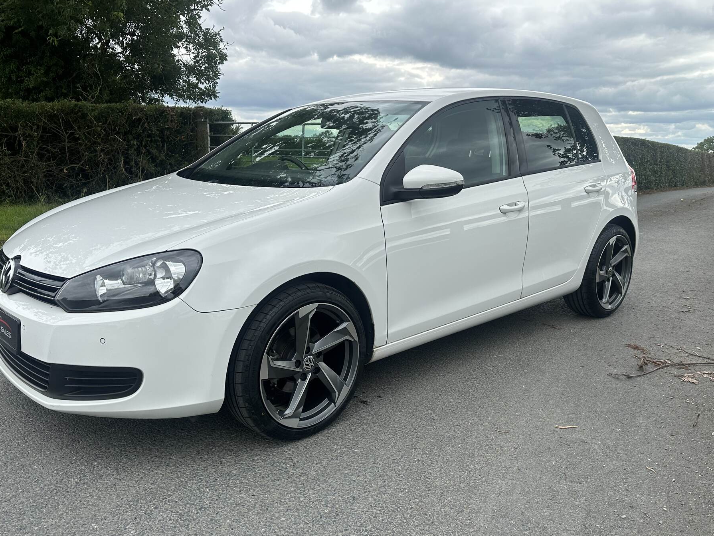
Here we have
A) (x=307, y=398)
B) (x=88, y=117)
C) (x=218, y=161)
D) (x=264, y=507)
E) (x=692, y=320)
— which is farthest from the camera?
(x=88, y=117)

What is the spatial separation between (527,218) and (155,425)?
2584mm

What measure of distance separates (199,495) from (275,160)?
79.0 inches

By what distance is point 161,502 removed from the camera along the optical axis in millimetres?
2686

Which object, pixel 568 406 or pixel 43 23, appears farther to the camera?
pixel 43 23

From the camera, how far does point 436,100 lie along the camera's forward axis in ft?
12.9

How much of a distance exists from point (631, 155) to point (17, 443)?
2090cm

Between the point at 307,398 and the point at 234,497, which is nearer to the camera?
the point at 234,497

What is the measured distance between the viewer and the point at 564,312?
5.57 m

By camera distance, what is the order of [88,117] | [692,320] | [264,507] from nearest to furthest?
[264,507]
[692,320]
[88,117]

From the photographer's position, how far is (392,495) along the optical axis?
2.77 m

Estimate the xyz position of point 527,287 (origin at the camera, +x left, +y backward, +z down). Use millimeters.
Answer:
(-1144, -4410, 130)

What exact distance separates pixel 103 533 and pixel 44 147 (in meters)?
10.3

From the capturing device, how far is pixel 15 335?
2915 millimetres

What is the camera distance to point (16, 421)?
11.0 feet

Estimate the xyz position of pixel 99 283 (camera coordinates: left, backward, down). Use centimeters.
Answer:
(109, -275, 7)

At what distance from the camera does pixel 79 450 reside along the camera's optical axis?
3062 millimetres

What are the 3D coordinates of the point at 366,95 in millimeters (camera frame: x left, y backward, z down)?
(-64, -4416, -1160)

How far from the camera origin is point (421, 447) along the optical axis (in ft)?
10.5

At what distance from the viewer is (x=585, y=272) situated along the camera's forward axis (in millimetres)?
5020

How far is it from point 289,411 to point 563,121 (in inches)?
124

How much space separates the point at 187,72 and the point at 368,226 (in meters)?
16.0

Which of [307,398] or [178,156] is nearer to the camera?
[307,398]
